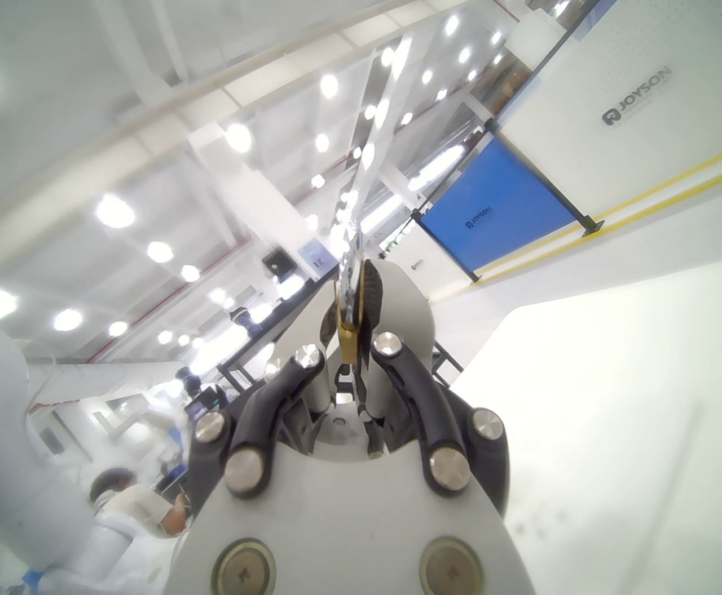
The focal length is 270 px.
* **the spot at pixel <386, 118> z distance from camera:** 5.52 meters
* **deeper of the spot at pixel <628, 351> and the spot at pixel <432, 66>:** The spot at pixel <432, 66>
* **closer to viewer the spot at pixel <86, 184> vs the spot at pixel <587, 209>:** The spot at pixel <587, 209>
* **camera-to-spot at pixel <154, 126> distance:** 3.11 meters
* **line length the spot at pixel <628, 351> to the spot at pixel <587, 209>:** 2.31 meters
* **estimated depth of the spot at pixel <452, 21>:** 4.94 meters
